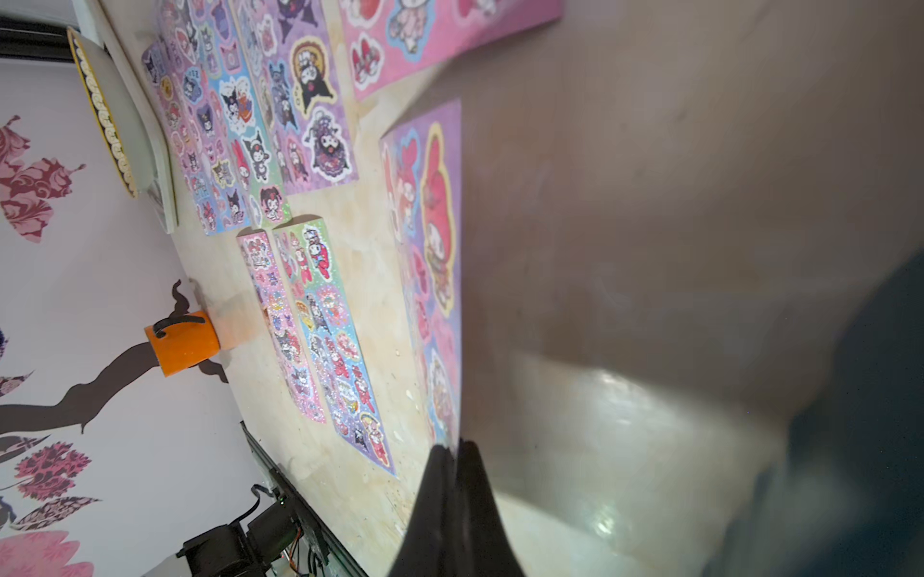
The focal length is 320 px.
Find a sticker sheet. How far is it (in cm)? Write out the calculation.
Location: (303, 241)
Opposite edges: (297, 224), (364, 454)
Span in pixels = sqrt((364 - 297)**2 + (454 - 224)**2) = 240 px
Physical span ~ 16.8 cm
Distance = focal length * physical span / span in pixels = 320 * 16.8 / 240 = 22.4 cm
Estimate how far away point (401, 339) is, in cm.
16.6
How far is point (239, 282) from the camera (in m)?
0.359
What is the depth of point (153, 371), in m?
0.647
